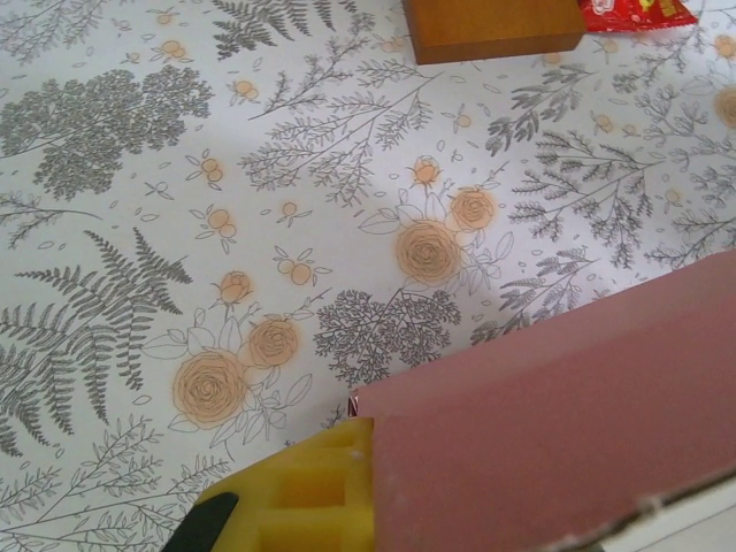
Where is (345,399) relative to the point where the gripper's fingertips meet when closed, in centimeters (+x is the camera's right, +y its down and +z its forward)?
(-1.6, 3.4, 15.4)

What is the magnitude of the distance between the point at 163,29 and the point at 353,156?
164mm

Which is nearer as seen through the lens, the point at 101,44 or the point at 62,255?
the point at 62,255

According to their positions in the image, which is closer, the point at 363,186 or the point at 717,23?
the point at 363,186

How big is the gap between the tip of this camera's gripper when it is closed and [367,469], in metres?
0.025

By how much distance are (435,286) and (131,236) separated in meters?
0.184

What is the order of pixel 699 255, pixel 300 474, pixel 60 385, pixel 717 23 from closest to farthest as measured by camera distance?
pixel 300 474 → pixel 60 385 → pixel 699 255 → pixel 717 23

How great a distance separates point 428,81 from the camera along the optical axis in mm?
311

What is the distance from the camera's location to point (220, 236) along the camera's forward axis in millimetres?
269

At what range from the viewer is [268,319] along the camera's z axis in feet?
0.845

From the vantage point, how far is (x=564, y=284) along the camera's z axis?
0.276 metres

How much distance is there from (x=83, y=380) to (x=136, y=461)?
2.11 inches

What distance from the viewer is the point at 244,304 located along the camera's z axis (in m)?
0.259

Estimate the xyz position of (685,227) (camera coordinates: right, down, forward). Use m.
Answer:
(0.207, -0.033, 0.293)

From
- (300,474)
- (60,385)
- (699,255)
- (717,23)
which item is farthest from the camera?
(717,23)

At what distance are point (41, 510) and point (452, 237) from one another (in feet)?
0.867

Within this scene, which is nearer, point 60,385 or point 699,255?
point 60,385

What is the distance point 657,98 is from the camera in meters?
0.320

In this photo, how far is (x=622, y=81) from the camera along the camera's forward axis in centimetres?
32.2

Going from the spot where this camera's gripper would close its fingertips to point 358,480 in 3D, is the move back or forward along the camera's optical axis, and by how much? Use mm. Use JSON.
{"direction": "back", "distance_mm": 26}

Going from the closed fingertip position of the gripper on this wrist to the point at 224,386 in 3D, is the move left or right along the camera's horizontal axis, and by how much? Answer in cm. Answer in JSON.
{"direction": "left", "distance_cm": 8.3}

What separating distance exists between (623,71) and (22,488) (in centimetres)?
45.5

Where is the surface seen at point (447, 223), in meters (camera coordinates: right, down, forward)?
(0.048, -0.033, 0.282)

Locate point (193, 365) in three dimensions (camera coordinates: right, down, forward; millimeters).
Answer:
(-99, 49, 247)

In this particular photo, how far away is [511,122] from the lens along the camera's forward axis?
0.306m

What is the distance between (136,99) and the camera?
29.1 centimetres

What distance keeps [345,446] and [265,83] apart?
0.925ft
